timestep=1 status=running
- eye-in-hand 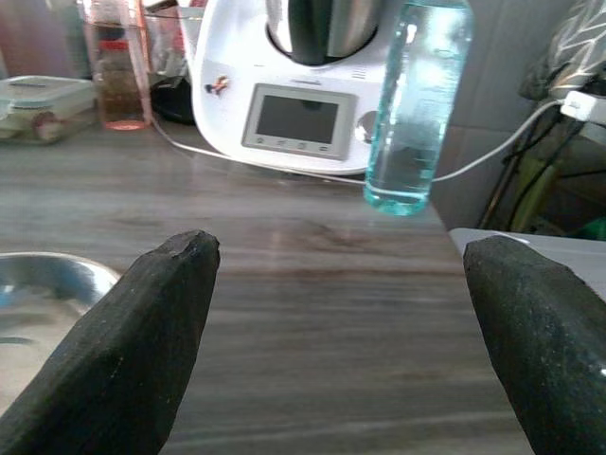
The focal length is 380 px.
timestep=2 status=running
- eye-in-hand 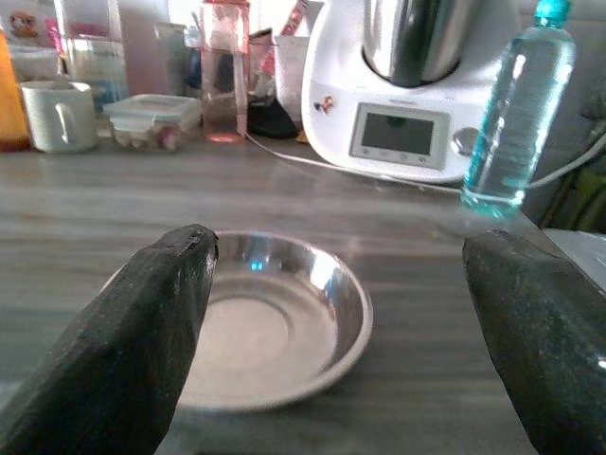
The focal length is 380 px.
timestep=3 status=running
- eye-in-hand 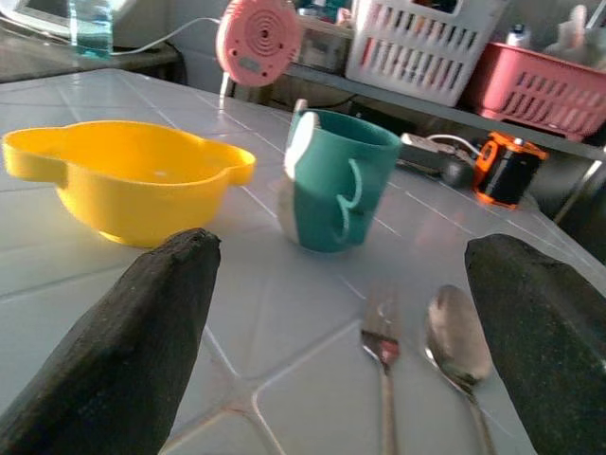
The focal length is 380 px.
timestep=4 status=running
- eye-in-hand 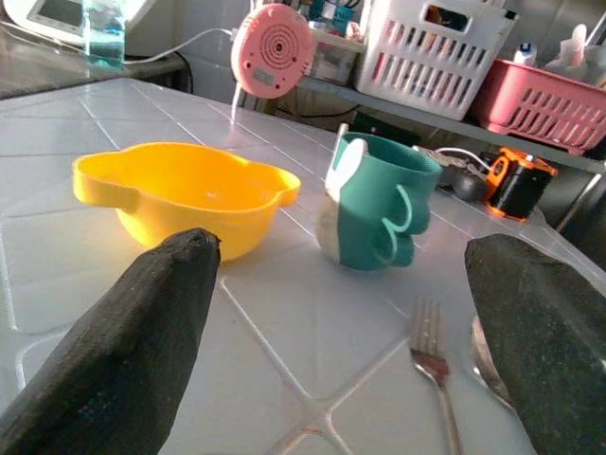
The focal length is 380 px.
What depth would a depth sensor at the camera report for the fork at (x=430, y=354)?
0.236 m.
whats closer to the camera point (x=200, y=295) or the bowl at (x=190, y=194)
Point (x=200, y=295).
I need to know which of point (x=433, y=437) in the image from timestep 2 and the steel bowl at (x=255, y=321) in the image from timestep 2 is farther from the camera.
The steel bowl at (x=255, y=321) in the image from timestep 2.
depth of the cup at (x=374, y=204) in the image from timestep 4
0.266 m.
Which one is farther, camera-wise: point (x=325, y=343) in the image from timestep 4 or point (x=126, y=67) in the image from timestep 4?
Point (x=126, y=67) in the image from timestep 4.
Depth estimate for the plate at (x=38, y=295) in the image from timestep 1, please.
0.217 m.
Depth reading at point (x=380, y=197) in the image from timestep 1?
0.384 m.
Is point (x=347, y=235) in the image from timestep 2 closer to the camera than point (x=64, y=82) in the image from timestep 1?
Yes.
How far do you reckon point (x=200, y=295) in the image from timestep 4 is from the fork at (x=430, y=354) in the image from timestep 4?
0.194 m.
